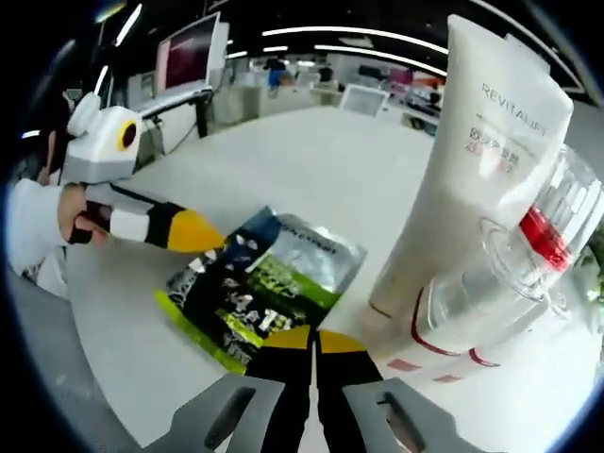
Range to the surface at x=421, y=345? That's 6cm.
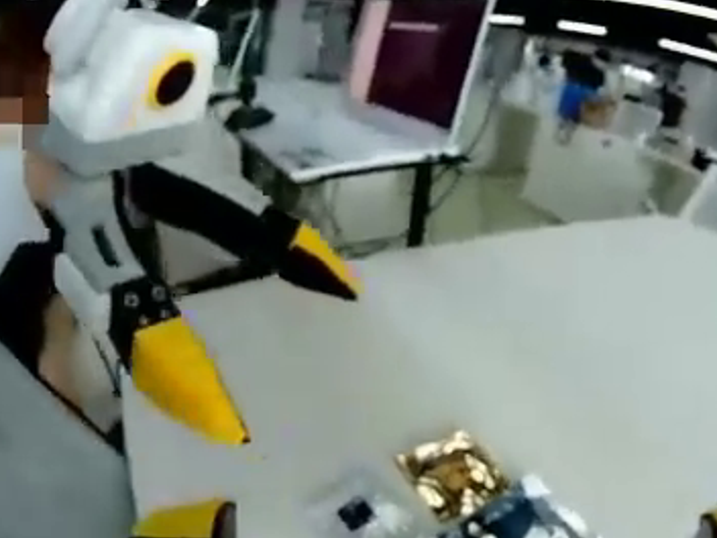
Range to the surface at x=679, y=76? That's 317cm.
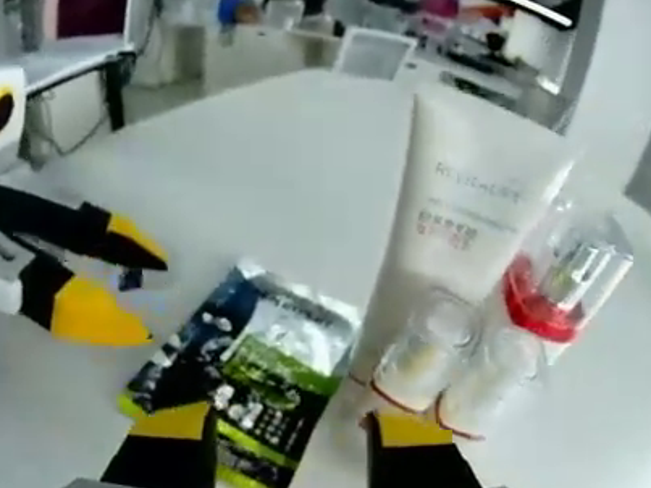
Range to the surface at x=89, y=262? That's 25cm.
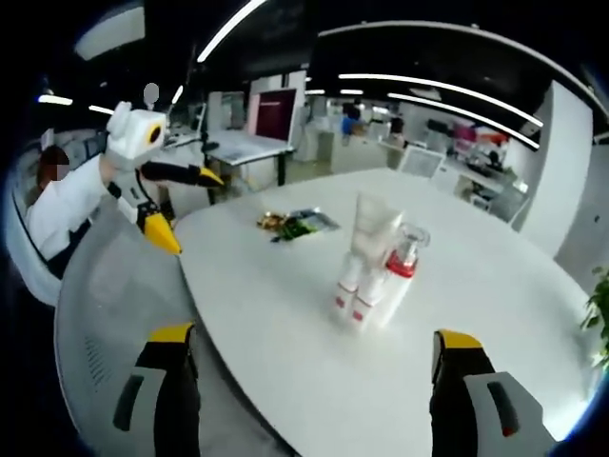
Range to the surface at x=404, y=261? That's 21cm.
